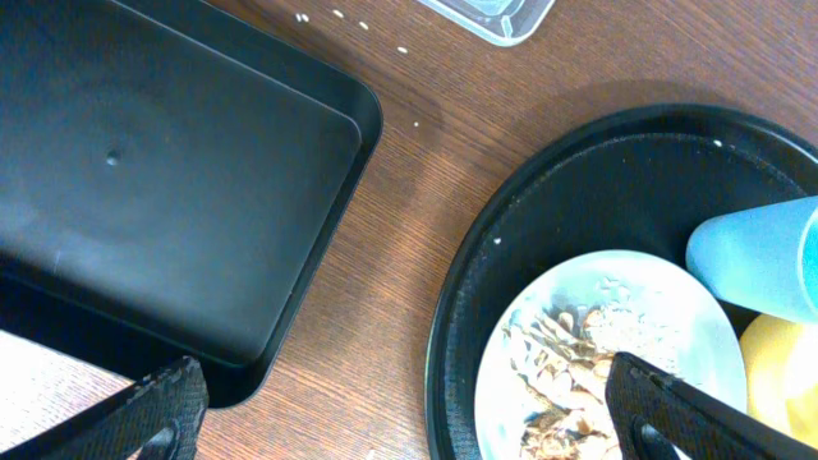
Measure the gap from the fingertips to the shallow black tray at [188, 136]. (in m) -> ~0.219 metres
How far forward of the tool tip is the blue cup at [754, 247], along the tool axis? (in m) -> ~0.136 metres
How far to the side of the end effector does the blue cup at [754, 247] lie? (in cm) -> 19.7 centimetres to the right
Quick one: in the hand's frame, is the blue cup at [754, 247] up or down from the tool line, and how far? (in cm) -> 3.9 centimetres down
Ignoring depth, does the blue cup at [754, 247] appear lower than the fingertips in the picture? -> no
